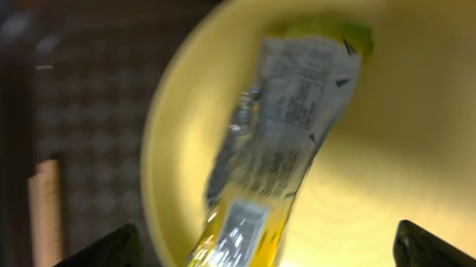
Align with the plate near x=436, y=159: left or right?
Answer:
right
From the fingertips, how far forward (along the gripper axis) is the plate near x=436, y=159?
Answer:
roughly 2.0 inches
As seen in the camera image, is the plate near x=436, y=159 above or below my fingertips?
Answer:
above
